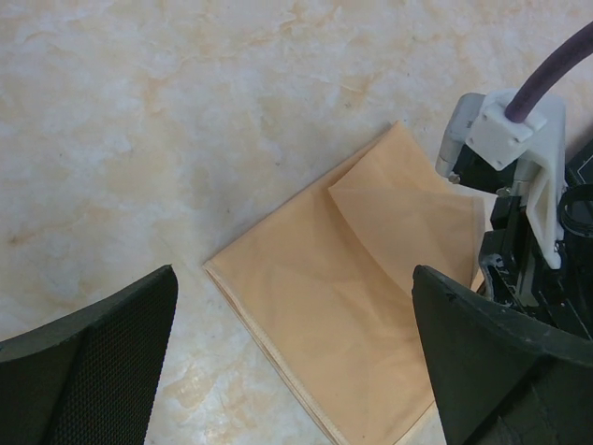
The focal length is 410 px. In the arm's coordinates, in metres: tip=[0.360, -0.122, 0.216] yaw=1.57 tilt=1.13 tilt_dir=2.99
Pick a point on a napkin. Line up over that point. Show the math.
Napkin: pixel (340, 308)
Spot straight below the gripper: (221, 301)
Gap right in the image ≈ 0.107 m
Gap up in the image ≈ -0.005 m
Image right, in the arm's axes = (cos(yaw), sin(yaw)) = (cos(1.57), sin(1.57)) = (0.001, 1.000)
Image up, in the arm's axes = (-sin(yaw), cos(yaw)) = (-1.000, 0.001)
Move = gap right × image right + gap up × image up = 0.107 × (0.001, 1.000) + (-0.005) × (-1.000, 0.001) = (0.005, 0.107) m
Goal = tip + move = (0.360, -0.122) + (0.005, 0.107) = (0.365, -0.015) m
Distance to move = √(0.005² + 0.107²) = 0.107 m
Lined up already (within 0.02 m)? 0.107 ≥ 0.02, so no
